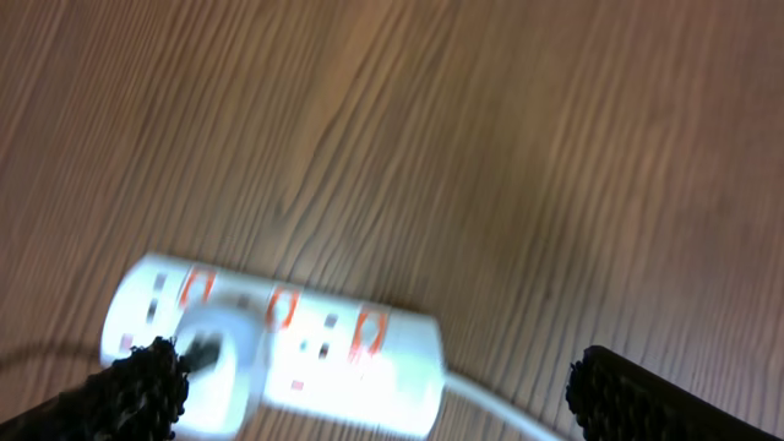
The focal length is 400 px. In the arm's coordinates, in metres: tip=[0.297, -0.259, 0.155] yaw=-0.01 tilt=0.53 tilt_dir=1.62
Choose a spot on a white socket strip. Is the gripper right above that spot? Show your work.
White socket strip: at (333, 357)
Where the gripper would land: (399, 299)
Error right in the picture ≈ -0.038 m
Error up in the picture ≈ -0.031 m
Picture right, in the arm's axes = (cos(yaw), sin(yaw)) = (cos(-0.01), sin(-0.01)) = (1.000, -0.010)
Picture up, in the arm's axes = (-sin(yaw), cos(yaw)) = (0.010, 1.000)
Move = error right × picture right + error up × picture up = -0.038 × (1.000, -0.010) + (-0.031) × (0.010, 1.000) = (-0.038, -0.031) m
New position = tip + move = (0.297, -0.259) + (-0.038, -0.031) = (0.259, -0.290) m
Distance to move = √((-0.038)² + (-0.031)²) = 0.049 m
Lined up (within 0.02 m)? 0.049 ≥ 0.02, so no
